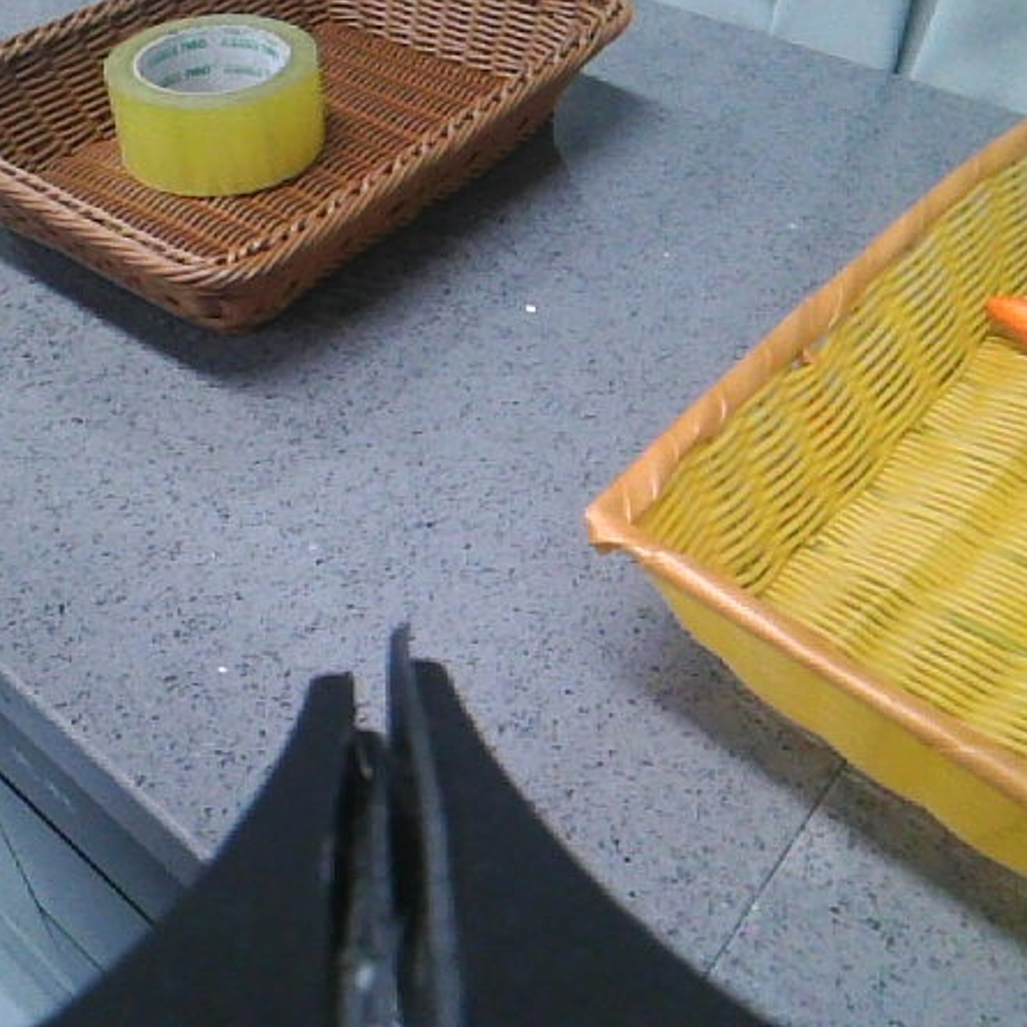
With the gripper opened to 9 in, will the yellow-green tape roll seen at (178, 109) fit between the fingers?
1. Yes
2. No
1.
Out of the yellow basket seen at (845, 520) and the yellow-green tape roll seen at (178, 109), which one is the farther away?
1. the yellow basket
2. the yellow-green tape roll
2.
